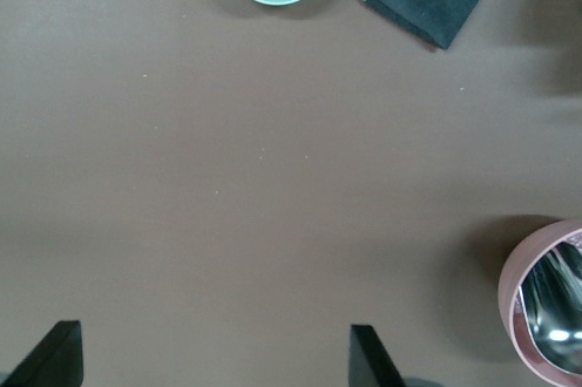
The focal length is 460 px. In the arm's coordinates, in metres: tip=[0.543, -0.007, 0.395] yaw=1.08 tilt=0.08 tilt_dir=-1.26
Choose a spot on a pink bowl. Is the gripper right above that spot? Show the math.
Pink bowl: at (573, 231)
Spot straight below the gripper: (255, 162)
Offset right in the picture ≈ 0.321 m
Offset up in the picture ≈ -0.057 m
Picture right, in the arm's axes = (cos(yaw), sin(yaw)) = (cos(1.08), sin(1.08)) = (0.471, 0.882)
Picture up, in the arm's axes = (-sin(yaw), cos(yaw)) = (-0.882, 0.471)
Move = offset right × picture right + offset up × picture up = 0.321 × (0.471, 0.882) + (-0.057) × (-0.882, 0.471) = (0.201, 0.256) m
New position = tip + move = (0.543, -0.007) + (0.201, 0.256) = (0.744, 0.249) m
Length of the move = √(0.201² + 0.256²) = 0.325 m
Lined up (within 0.02 m)? 0.325 ≥ 0.02, so no
